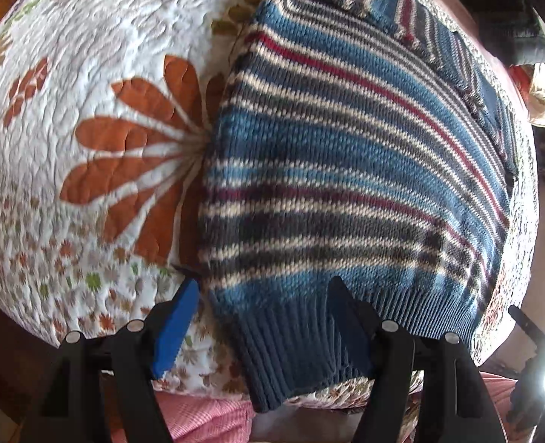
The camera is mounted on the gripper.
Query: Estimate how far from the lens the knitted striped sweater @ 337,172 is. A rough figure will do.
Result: 16 cm
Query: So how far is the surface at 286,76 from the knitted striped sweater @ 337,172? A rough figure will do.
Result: 8 cm
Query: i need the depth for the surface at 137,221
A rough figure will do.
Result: 14 cm
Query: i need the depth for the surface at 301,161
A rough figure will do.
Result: 16 cm
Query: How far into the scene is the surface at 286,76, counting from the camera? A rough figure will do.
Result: 15 cm
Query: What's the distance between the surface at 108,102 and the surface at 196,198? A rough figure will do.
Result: 11 cm
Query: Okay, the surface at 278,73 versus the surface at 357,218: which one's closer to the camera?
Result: the surface at 278,73
